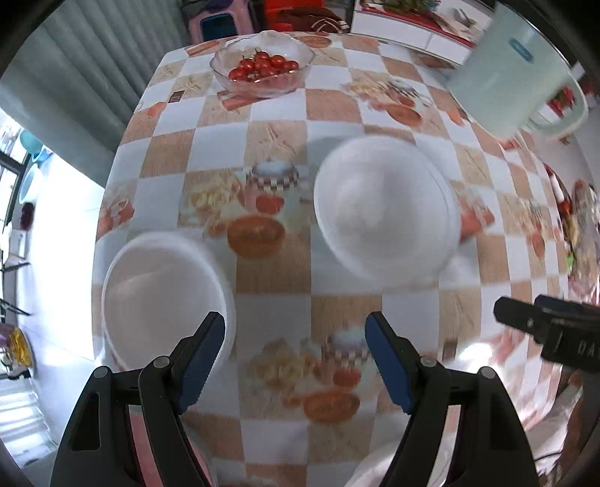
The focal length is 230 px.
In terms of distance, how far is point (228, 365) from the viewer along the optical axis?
171mm

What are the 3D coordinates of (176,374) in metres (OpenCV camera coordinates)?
(-0.041, 0.041, 0.064)

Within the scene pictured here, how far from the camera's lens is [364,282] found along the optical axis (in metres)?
0.183

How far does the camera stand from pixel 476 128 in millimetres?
219

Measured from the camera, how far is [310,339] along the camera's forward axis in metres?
0.175

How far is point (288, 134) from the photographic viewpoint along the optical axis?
0.673ft

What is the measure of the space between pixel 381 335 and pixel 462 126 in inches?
12.18

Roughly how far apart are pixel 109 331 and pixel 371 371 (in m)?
0.236

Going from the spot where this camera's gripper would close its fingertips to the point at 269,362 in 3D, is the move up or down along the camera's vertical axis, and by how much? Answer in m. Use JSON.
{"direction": "down", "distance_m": 0.051}

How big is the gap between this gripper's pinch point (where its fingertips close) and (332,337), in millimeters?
61

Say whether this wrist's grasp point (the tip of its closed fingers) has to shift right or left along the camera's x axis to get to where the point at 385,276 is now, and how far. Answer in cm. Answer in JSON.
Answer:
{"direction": "right", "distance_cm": 7.0}

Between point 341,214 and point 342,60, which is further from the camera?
point 342,60

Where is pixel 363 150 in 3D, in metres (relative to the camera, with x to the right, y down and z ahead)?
(0.060, -0.095, 0.189)

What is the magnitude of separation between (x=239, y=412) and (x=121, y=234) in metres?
0.206

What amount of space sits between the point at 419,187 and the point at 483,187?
10.8 centimetres

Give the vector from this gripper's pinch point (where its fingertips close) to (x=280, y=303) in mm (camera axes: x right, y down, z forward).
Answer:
(-12, 3, 49)

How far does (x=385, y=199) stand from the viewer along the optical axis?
0.638 feet

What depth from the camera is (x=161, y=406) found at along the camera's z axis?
0.048 meters

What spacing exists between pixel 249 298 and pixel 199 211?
89mm

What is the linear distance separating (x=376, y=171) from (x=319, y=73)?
16.0cm

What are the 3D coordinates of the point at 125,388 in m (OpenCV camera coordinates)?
(-0.060, 0.047, 0.054)

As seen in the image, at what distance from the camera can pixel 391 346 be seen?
0.079m

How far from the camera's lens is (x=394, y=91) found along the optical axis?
0.222m

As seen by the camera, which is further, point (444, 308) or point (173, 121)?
point (173, 121)
